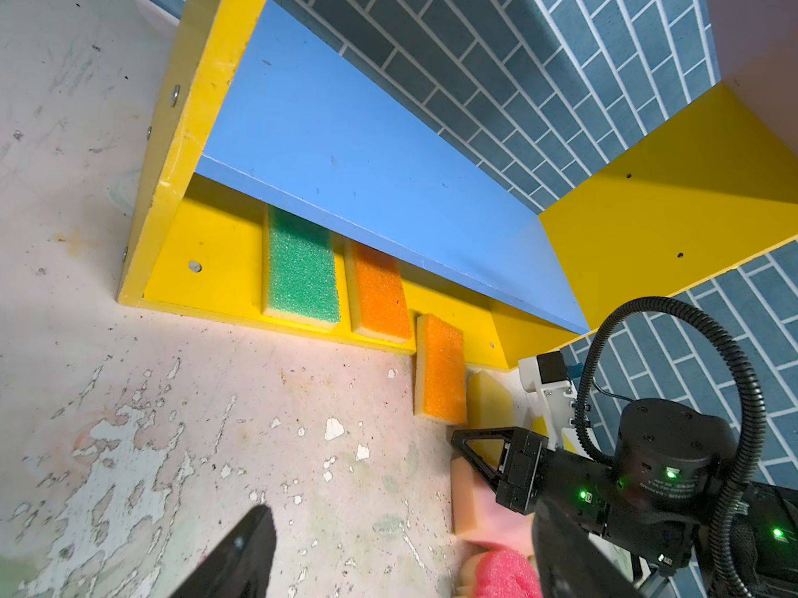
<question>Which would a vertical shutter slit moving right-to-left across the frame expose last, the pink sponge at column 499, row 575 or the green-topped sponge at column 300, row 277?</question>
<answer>The green-topped sponge.</answer>
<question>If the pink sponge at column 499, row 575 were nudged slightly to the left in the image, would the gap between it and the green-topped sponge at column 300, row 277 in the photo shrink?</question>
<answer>Yes.</answer>
